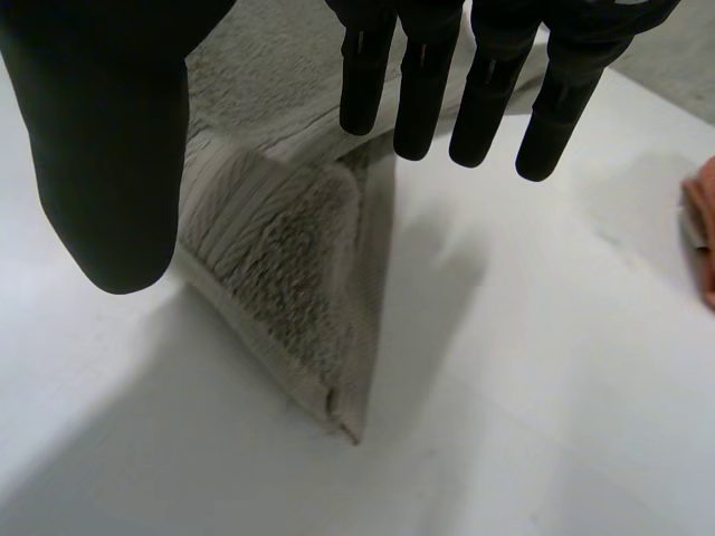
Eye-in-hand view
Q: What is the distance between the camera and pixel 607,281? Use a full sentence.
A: The z-distance from the camera to pixel 607,281 is 244 mm.
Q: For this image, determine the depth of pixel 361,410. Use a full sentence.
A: Pixel 361,410 appears at a camera distance of 160 mm.
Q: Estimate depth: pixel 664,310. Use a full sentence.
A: The distance from the camera to pixel 664,310 is 243 mm.
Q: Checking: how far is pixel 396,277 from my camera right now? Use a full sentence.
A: From the lens, pixel 396,277 is about 200 mm away.
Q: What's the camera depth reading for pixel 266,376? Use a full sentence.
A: The estimated depth of pixel 266,376 from the camera is 158 mm.
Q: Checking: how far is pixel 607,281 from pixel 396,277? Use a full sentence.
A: The actual distance between pixel 607,281 and pixel 396,277 is close to 130 mm.
